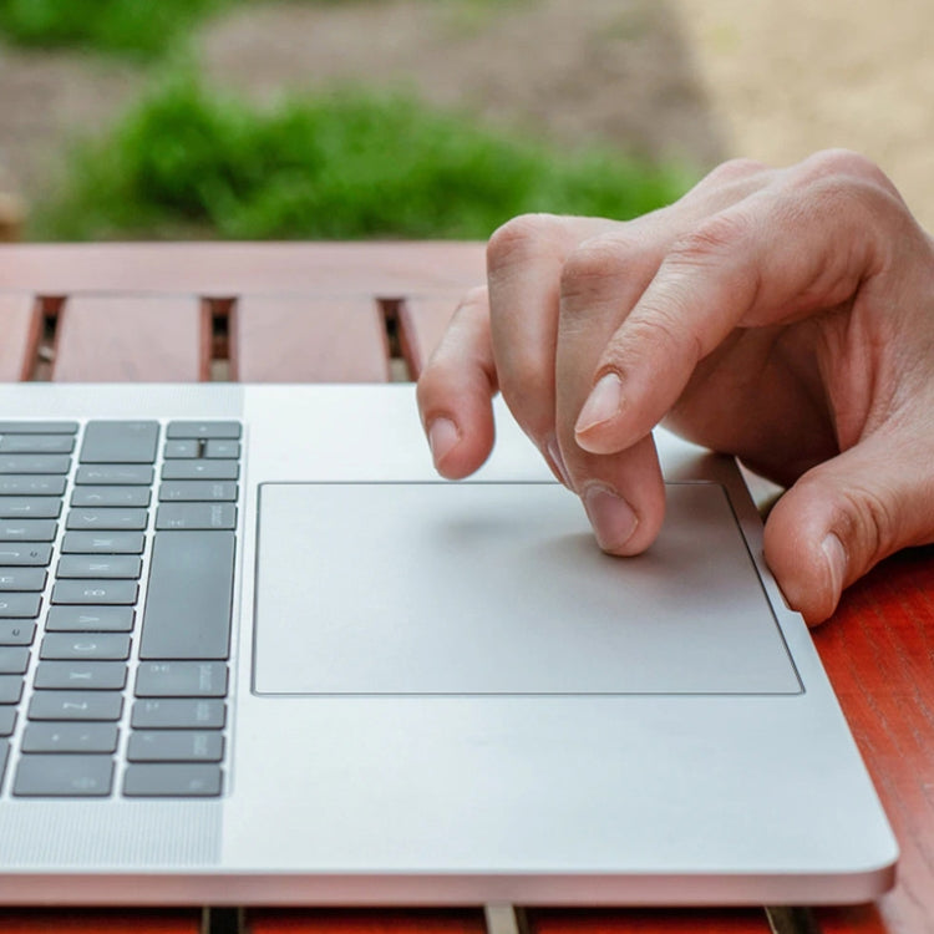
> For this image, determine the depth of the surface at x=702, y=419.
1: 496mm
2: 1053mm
1: 496mm
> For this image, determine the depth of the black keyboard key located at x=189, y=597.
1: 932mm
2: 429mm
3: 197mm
2: 429mm
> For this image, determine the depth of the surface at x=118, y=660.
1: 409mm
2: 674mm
1: 409mm
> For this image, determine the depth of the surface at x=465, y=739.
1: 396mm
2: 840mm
1: 396mm
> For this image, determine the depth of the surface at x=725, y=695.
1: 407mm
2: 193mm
1: 407mm
